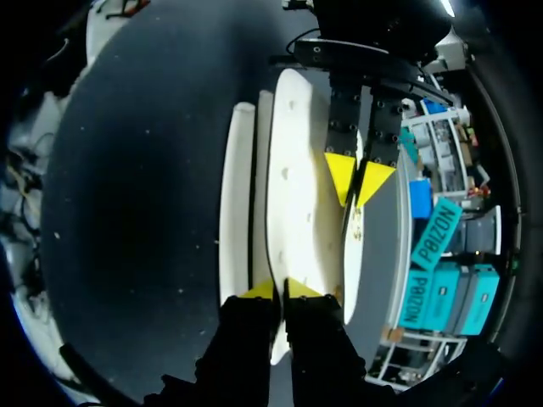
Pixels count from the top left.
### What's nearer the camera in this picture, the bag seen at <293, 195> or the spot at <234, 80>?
The bag seen at <293, 195>

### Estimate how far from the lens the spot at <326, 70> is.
3.8 inches

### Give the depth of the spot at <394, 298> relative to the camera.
28.7 inches

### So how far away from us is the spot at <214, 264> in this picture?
4.8 inches

